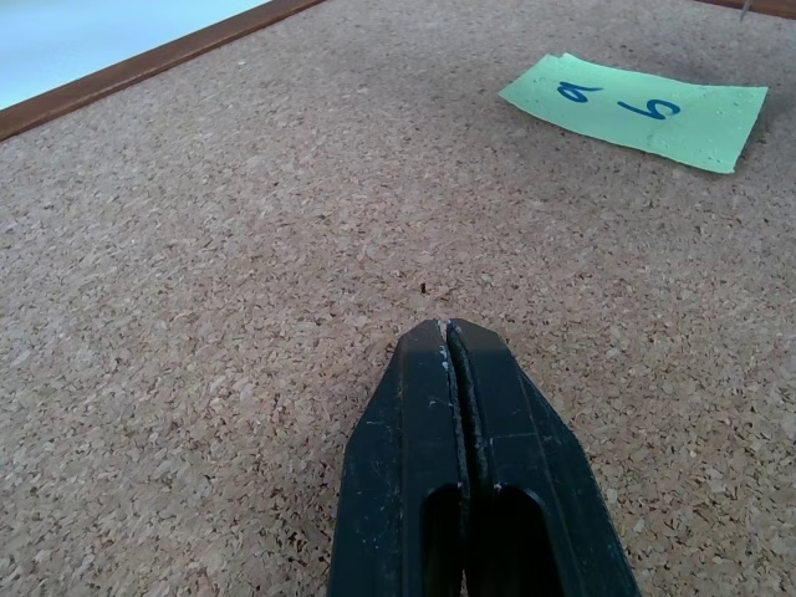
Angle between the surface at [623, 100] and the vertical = 89 degrees
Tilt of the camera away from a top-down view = 40 degrees
